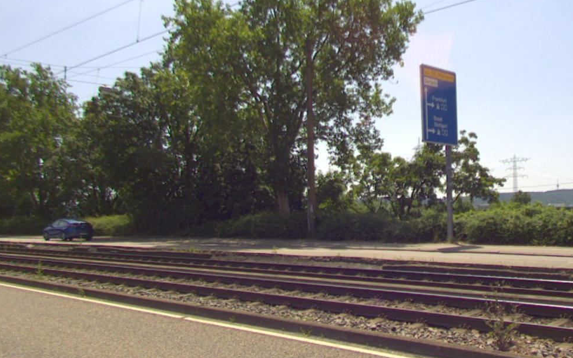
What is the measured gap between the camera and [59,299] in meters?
12.2

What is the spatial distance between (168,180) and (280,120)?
540 inches

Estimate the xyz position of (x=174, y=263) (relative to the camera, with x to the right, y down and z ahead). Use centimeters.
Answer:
(-376, 280, 2062)

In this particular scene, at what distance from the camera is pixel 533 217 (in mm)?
24385

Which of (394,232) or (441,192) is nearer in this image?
(394,232)

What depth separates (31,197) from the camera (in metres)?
67.0

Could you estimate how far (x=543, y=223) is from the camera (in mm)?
23303

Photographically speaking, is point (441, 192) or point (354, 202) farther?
point (354, 202)

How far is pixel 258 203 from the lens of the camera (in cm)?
4533

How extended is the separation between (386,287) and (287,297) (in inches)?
78.9

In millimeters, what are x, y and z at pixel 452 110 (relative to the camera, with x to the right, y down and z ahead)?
(7774, -3100, 26777)

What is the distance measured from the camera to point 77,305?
35.8 ft

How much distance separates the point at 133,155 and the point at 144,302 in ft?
116

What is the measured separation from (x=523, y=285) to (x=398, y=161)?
29599 millimetres

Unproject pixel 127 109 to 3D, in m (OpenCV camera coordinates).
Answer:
(-10.57, -4.53, 41.83)

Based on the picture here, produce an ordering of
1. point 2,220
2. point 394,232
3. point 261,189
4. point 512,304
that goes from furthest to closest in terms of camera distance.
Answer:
point 2,220
point 261,189
point 394,232
point 512,304

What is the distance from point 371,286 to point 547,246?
553 inches

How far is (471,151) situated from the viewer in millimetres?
35922

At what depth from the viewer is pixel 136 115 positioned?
144 feet

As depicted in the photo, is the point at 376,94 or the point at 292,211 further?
the point at 292,211

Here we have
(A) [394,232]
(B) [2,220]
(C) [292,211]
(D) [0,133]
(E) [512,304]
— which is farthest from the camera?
(B) [2,220]

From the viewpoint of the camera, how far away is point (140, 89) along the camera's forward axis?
43.2 m

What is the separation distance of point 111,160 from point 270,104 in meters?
13.9
